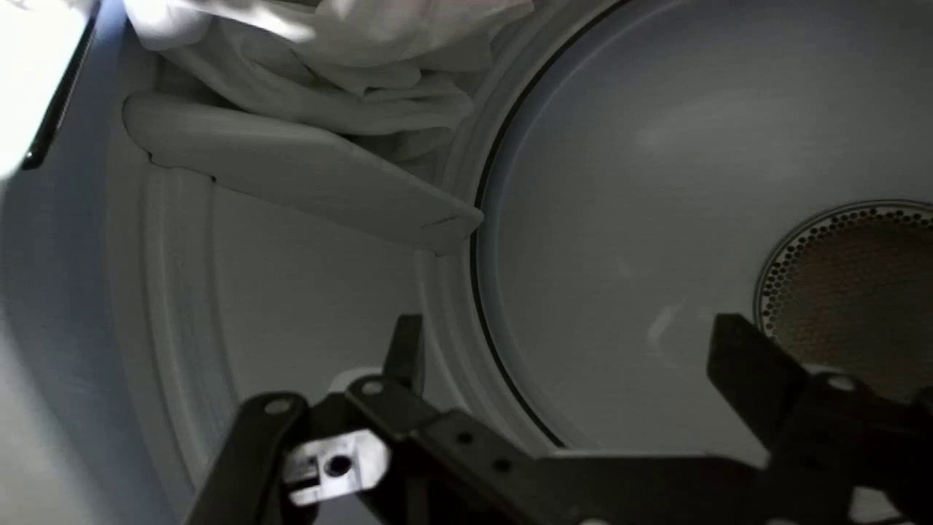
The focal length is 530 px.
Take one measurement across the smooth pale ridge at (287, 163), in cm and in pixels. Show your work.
Real span: about 34.4 cm
Edges: (124, 108), (476, 227)
Span in the image = sqrt((476 - 124)^2 + (227 - 108)^2) = 372 px
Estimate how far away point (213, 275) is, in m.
0.403
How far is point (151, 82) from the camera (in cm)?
38.6
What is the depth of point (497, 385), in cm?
66.2
